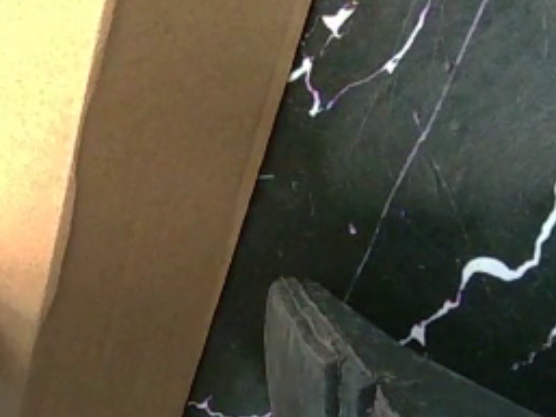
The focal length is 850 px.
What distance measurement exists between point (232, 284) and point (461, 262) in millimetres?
48

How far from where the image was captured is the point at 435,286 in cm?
14.3

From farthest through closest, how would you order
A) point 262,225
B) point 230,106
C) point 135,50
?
point 262,225 > point 230,106 > point 135,50

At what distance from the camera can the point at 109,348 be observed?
0.145 m

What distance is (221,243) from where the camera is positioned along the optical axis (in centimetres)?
15.9

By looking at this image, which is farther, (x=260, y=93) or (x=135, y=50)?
(x=260, y=93)

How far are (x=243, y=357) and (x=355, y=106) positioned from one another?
0.055m

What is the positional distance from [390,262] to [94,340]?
0.169 feet

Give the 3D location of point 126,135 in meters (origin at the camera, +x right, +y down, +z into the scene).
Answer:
(-0.023, -0.011, 0.125)

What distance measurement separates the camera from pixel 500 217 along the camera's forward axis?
0.135 meters

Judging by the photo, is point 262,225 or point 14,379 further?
point 262,225

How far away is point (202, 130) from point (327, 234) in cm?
3.1

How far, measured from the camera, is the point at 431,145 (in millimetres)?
141

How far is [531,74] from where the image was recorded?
0.130 meters

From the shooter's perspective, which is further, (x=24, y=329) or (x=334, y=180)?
(x=334, y=180)

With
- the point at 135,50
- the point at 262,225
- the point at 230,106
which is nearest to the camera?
the point at 135,50

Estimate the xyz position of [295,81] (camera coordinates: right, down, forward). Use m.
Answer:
(0.003, -0.023, 0.154)

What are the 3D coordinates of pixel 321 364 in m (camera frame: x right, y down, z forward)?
(0.005, 0.020, 0.109)

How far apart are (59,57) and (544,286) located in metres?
0.079

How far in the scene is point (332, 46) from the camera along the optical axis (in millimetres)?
150

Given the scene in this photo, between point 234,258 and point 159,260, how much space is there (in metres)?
0.026

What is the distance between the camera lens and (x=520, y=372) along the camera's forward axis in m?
0.136

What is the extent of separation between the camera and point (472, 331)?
14.0cm
